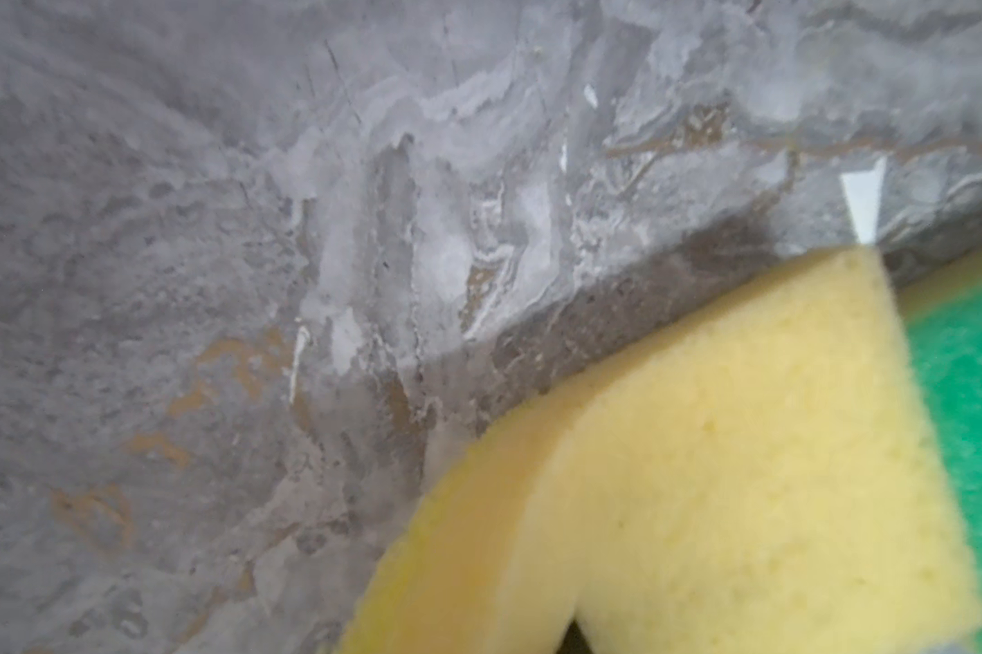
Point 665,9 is 0 mm above the tabletop.
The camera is 94 mm above the tabletop.
